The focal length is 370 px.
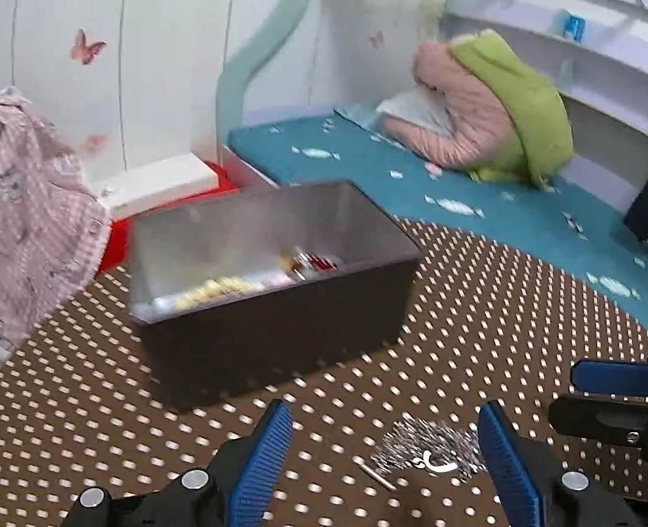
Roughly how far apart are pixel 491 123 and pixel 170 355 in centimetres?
123.8

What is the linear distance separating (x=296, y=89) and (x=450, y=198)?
2.779 feet

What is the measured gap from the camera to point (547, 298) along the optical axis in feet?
0.871

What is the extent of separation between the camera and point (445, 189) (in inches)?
43.61

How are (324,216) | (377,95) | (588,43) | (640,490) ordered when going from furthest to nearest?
(377,95)
(588,43)
(324,216)
(640,490)

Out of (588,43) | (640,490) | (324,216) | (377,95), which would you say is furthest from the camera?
(377,95)

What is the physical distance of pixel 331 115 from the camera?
161.4cm

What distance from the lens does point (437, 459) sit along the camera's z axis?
156mm

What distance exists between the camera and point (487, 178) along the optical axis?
3.930 ft

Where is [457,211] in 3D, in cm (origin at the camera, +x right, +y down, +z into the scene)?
(36.8, -15.1, 99.2)

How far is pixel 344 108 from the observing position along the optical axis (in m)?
1.605

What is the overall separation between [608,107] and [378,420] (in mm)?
1608

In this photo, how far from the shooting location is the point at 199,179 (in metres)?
1.145

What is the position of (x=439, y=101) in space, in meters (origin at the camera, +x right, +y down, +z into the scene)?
(0.405, -0.615, 1.254)

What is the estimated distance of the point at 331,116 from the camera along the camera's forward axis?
161.3cm

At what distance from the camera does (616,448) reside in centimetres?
15.2

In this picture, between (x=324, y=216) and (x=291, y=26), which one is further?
(x=291, y=26)

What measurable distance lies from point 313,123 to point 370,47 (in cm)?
48.0

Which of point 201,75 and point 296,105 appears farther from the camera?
point 296,105

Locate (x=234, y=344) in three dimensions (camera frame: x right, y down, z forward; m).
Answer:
(-0.041, 0.036, 0.163)

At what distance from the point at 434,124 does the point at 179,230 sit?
1.256 meters

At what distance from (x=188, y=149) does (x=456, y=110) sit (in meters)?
1.002

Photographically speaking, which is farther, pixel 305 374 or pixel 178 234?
pixel 178 234
